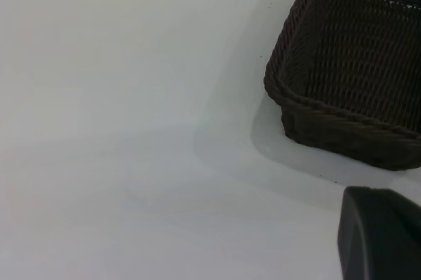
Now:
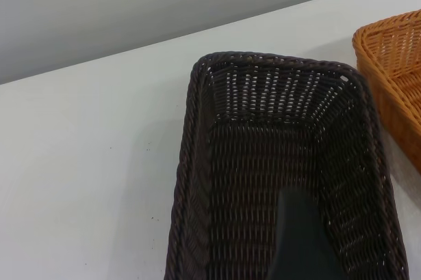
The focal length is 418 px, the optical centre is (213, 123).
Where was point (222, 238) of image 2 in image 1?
[320, 79]
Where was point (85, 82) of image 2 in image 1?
out of view
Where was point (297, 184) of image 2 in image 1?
[404, 54]
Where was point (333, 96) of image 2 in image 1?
out of view
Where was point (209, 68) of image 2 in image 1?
out of view
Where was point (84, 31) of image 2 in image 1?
out of view
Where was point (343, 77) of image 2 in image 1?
out of view
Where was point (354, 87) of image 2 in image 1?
out of view
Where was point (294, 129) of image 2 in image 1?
[414, 12]
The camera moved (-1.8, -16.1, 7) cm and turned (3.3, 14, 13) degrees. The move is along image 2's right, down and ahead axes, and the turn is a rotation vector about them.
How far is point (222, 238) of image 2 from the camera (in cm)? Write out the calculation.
In image 1: (320, 79)
Lens distortion: small
Corrected for the turn = (320, 79) rotated by (-3.3, -14, -13) degrees = (207, 93)
Parallax in y = 93 - 238 = -145 px
Pixels from centre = 93 - 123 = -30 px
Depth = (focal length · move down - pixels from centre · move ahead) / parallax = (418 · (-16.1) - (-30) · 7) / (-145) = (-6729.8 - (-210)) / (-145) = -6519.8 / (-145) = 45.0 cm
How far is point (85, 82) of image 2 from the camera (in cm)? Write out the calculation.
In image 1: out of view, so can't triangulate
Depth by eye ≈ 58.3 cm
